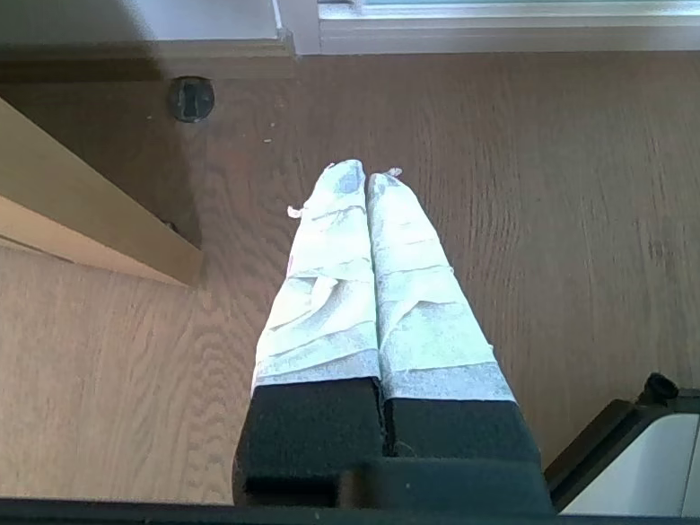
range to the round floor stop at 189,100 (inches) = 30.0
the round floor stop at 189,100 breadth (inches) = 2.4
